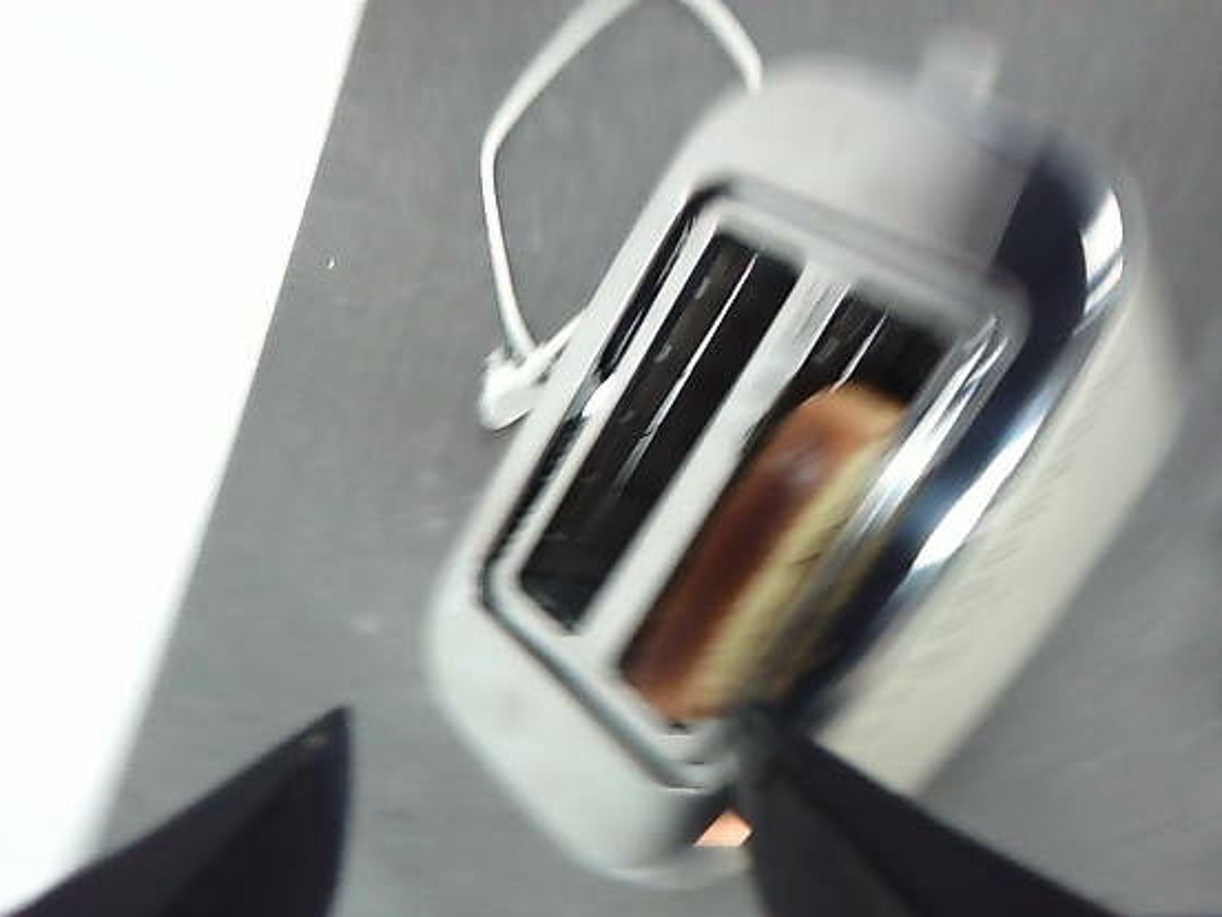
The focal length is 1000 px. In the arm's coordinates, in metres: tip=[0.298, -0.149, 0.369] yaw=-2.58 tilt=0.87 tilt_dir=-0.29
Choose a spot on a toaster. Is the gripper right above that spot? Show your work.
Toaster: pixel (882, 167)
Spot straight below the gripper: (1096, 774)
Gap right in the picture ≈ 0.002 m
Gap up in the picture ≈ 0.171 m
Picture right, in the arm's axes = (cos(yaw), sin(yaw)) = (cos(-2.58), sin(-2.58)) = (-0.846, -0.533)
Picture up, in the arm's axes = (-sin(yaw), cos(yaw)) = (0.533, -0.846)
Move = gap right · picture right + gap up · picture up = 0.002 · (-0.846, -0.533) + 0.171 · (0.533, -0.846) = (0.089, -0.146) m
Goal = tip + move = (0.298, -0.149) + (0.089, -0.146) = (0.387, -0.295) m
Distance to move = √(0.089² + (-0.146)²) = 0.171 m
Lined up (within 0.02 m)? 0.171 ≥ 0.02, so no
